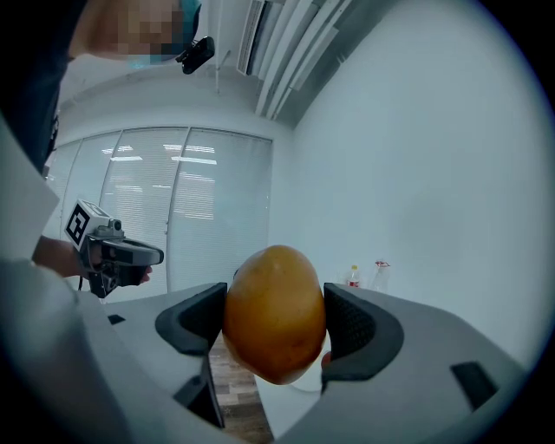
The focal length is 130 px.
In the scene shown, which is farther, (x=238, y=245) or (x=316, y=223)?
(x=238, y=245)

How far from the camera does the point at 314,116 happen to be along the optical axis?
3.960 feet

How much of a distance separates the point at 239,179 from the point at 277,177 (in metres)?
0.476

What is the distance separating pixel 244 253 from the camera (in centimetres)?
143.9

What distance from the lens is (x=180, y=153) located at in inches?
50.46

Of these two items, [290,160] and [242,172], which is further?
[290,160]

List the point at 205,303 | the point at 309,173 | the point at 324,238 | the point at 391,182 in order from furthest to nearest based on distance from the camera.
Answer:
the point at 309,173 > the point at 324,238 > the point at 391,182 > the point at 205,303

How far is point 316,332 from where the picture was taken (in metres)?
0.065

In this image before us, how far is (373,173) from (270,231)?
1.181 meters

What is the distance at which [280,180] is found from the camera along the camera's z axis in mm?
1629

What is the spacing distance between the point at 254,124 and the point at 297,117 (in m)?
0.655

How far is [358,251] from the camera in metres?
0.656

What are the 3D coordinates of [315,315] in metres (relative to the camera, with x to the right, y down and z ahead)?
(0.023, 0.057, 0.067)

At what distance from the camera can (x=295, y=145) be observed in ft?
5.431

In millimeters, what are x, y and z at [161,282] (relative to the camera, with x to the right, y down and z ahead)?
(-1296, 694, 1103)

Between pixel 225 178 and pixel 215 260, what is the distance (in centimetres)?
94.7

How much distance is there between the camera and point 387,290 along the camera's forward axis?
0.457 metres
